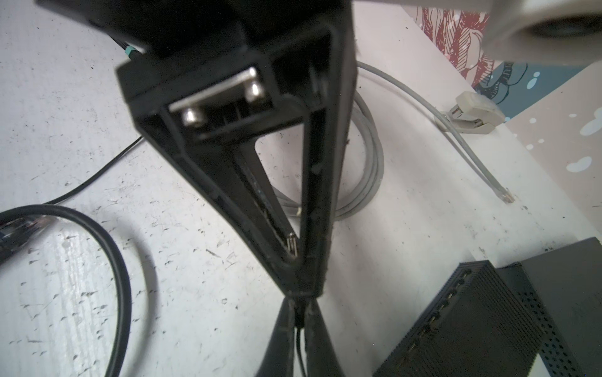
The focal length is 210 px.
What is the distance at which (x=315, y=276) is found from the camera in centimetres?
7.5

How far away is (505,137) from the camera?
351mm

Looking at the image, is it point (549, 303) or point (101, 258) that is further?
point (549, 303)

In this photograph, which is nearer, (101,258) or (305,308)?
(305,308)

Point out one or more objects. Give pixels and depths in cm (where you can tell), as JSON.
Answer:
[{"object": "switch", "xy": [472, 326], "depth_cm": 16.2}, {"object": "plug", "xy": [298, 318], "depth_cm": 8.4}, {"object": "grey cable coil", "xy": [367, 156]}]

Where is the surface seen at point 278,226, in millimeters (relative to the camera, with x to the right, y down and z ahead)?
(-9, 16, 88)

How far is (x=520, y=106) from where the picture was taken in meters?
0.379

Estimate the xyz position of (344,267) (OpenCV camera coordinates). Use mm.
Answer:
(37, 65, 179)

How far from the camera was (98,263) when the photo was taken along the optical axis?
0.134m

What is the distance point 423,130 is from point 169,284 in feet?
1.076

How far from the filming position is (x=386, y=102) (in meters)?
0.296

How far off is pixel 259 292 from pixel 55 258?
12.7 cm

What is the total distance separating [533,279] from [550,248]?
11.1 centimetres

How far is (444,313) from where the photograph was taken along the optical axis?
0.164 m

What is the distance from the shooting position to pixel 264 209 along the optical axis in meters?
0.087

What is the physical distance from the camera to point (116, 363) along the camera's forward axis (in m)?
0.107

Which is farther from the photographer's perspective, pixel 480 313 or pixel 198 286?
pixel 480 313

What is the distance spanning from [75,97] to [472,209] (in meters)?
0.413
